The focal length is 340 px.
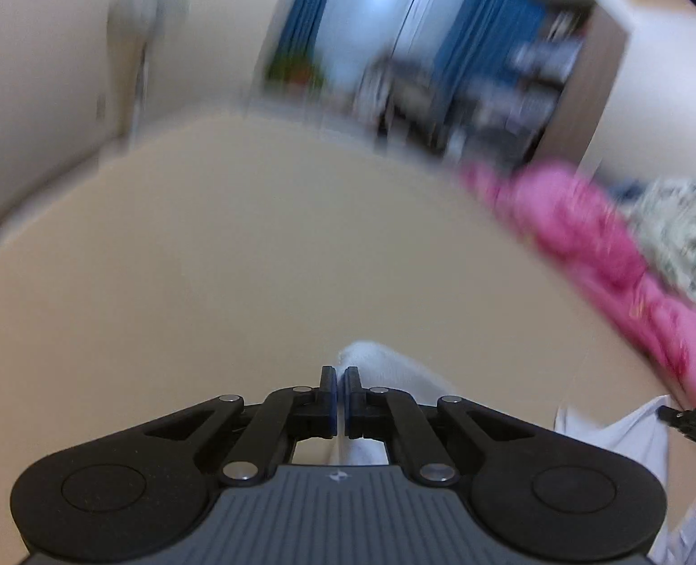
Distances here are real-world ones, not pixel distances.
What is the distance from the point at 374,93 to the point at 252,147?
129.4 centimetres

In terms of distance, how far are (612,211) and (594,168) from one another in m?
1.15

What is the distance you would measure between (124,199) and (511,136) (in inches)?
88.71

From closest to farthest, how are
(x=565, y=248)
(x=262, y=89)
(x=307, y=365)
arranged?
(x=307, y=365) < (x=565, y=248) < (x=262, y=89)

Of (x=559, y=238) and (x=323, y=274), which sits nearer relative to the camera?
(x=323, y=274)

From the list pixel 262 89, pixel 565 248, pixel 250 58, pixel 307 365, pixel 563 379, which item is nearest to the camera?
pixel 307 365

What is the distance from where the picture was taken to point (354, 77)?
2.27 metres

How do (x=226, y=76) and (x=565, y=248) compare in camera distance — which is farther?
(x=226, y=76)

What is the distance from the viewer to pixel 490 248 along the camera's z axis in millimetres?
864

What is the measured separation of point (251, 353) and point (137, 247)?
0.23 meters

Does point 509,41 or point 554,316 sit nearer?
point 554,316

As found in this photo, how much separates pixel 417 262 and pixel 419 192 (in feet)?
1.79

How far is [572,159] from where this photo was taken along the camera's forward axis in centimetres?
191.9

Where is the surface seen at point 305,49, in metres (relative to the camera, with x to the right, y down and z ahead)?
(-0.302, -1.723, 2.027)

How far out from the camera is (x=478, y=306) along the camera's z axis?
56.0cm

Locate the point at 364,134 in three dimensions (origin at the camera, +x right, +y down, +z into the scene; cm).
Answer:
(10.5, -89.5, 189.2)

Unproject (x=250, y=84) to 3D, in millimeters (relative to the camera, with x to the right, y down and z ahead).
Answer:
(-554, -1157, 1646)

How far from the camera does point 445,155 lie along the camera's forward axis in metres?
1.99

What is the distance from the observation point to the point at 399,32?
6.873 ft

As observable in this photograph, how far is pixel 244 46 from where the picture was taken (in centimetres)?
149.8

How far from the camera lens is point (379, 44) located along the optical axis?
214.2 cm

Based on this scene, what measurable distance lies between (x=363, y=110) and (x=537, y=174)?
43.79 inches

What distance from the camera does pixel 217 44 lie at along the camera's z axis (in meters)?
1.44
